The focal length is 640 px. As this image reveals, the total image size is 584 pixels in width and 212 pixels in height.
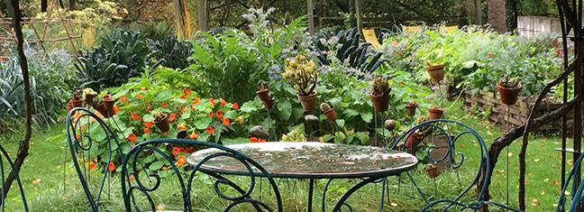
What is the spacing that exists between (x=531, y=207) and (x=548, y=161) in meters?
1.22

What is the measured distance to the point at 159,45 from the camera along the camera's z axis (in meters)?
8.51

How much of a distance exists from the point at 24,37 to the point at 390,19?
13.7 m

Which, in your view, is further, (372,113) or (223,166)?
(372,113)

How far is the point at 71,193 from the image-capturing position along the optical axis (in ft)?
12.0

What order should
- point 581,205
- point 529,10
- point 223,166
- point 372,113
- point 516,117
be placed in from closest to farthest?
point 581,205
point 223,166
point 372,113
point 516,117
point 529,10

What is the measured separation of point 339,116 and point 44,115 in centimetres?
370

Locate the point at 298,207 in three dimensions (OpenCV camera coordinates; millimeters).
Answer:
(36, 550, 3480)

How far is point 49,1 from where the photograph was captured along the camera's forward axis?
63.8 ft

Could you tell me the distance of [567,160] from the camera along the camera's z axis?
5047 mm

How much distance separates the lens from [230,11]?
23.0 metres

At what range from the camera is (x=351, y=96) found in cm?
474

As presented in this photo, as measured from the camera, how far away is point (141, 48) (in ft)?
23.0

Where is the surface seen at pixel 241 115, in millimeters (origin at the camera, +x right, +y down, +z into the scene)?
(-361, 72, 4660)

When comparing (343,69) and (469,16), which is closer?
(343,69)

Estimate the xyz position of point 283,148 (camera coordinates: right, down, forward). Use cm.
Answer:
(-4, 18, 281)

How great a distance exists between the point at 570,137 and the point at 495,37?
390 centimetres

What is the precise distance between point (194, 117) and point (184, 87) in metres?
0.62

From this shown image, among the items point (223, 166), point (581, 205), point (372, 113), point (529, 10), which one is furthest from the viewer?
point (529, 10)

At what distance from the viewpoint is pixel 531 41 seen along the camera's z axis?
834cm

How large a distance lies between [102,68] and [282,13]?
17092mm

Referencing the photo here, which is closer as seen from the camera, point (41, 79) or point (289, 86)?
point (289, 86)

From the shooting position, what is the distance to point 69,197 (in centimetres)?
360
